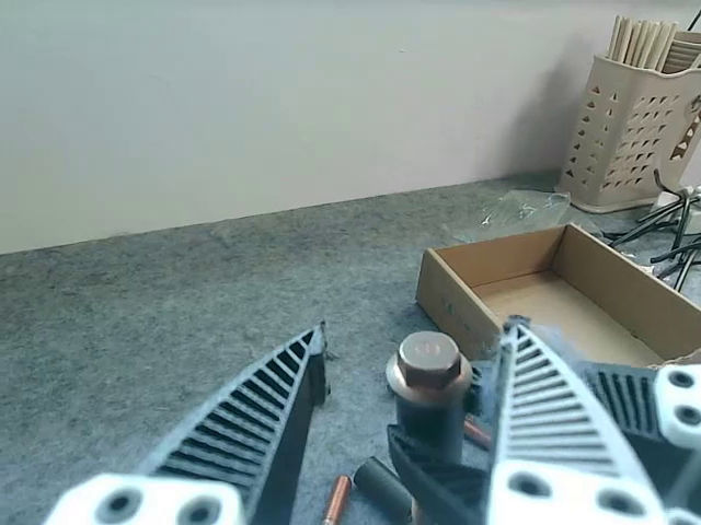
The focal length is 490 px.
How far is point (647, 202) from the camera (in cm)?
58.6
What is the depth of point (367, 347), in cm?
36.2
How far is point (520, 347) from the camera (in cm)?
10.4
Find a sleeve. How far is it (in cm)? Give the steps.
Position in the image: (428, 421)
Endpoints: (419, 441), (434, 331)
Size in pixels = sqrt((434 - 419)^2 + (441 - 331)^2) = 111 px
Actual size ≈ 2.8 cm
Depth = focal length * actual size / size in pixels = 490 * 2.8 / 111 = 12.4 cm
